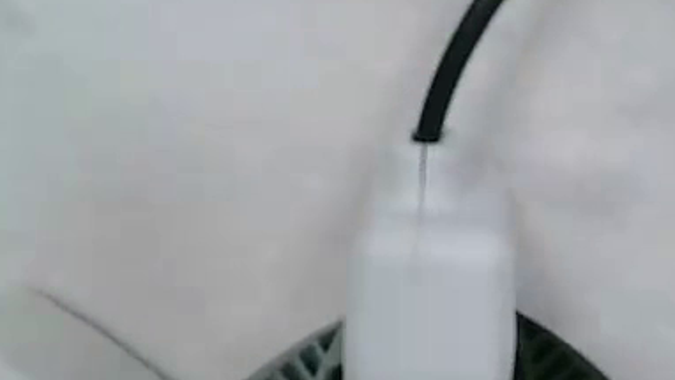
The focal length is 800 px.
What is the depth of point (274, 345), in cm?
13.2
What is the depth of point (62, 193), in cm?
12.5
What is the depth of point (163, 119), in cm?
11.8
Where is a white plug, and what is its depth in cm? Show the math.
Position in the image: (428, 324)
Endpoints: (343, 346), (515, 346)
Apparent size = 515 - 343 = 172 px
Physical size ~ 2.2 cm
Distance = focal length * physical size / apparent size = 800 * 2.2 / 172 = 10.2 cm
